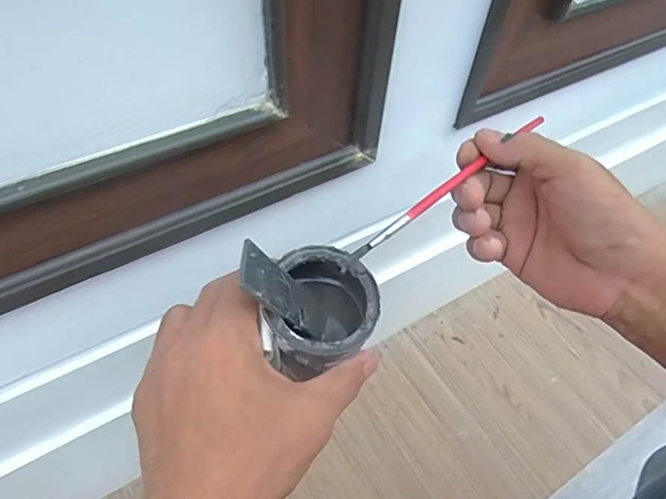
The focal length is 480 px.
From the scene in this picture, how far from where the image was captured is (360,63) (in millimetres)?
358

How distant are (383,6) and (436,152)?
203 mm

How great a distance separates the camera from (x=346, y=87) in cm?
36.9

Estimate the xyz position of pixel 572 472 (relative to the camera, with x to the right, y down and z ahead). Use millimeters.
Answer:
(329, 306, 663)

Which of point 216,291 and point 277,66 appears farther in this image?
point 277,66

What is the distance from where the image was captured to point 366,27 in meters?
0.338

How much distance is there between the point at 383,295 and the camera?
825mm

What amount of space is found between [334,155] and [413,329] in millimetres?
443

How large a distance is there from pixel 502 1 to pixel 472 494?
22.90 inches

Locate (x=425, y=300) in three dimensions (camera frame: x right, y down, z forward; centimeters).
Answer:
(15.8, 8.7, 82.3)

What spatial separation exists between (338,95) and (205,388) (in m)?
0.242

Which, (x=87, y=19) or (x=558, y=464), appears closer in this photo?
(x=558, y=464)

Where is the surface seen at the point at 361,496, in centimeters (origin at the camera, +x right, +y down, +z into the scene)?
(3.7, 32.3, 63.1)

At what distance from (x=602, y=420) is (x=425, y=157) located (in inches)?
19.55

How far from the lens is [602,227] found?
0.841ft

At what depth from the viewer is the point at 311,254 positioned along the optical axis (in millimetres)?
282

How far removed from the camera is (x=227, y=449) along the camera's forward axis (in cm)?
21.8

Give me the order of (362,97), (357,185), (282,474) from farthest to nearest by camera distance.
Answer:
(357,185), (362,97), (282,474)

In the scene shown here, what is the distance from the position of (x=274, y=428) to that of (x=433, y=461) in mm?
507

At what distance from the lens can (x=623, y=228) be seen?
253 mm

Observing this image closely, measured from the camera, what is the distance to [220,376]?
22.9 centimetres

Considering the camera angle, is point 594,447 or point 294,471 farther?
point 594,447

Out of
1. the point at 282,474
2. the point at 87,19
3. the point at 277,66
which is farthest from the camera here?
the point at 87,19
